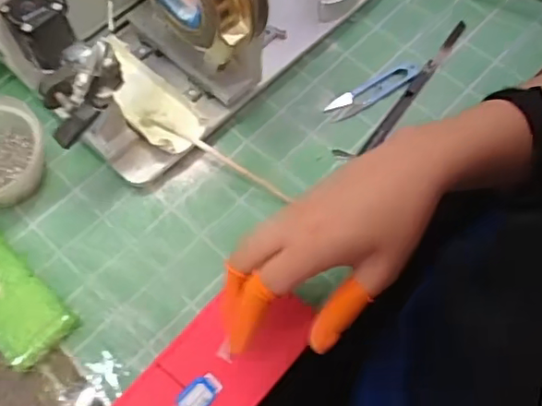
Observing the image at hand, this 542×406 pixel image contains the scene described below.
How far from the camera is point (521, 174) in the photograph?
43.7 cm

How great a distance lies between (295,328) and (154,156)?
196 millimetres

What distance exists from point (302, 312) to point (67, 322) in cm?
18.8

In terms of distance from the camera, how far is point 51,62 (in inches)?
19.94

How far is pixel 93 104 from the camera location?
17.57 inches

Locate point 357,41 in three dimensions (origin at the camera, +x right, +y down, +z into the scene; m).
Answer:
(0.089, -0.167, 0.610)

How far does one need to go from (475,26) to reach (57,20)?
16.39 inches

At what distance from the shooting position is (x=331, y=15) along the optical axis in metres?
0.591

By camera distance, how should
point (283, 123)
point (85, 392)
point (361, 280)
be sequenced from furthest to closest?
point (283, 123) > point (85, 392) > point (361, 280)

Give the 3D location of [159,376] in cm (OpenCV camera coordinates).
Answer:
(-8.5, 13.2, 44.8)

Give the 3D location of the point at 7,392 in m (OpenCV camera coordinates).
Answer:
(-0.202, 0.145, 0.450)

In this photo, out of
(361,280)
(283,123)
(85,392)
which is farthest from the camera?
(283,123)

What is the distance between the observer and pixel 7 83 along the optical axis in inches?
22.53

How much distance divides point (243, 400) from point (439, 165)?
0.732 feet

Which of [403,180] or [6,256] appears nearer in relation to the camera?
[403,180]

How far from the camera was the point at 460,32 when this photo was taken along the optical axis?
24.43 inches

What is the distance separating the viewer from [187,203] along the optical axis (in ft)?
1.728

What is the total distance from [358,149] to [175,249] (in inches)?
7.58

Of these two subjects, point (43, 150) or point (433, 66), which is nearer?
point (43, 150)

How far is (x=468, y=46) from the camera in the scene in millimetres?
615

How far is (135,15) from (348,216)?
0.324 metres

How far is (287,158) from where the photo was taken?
54.8cm

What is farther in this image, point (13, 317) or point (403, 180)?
point (13, 317)
